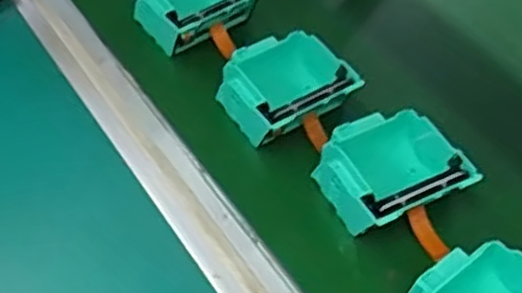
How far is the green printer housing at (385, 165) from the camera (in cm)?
44.7
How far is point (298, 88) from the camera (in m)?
0.470
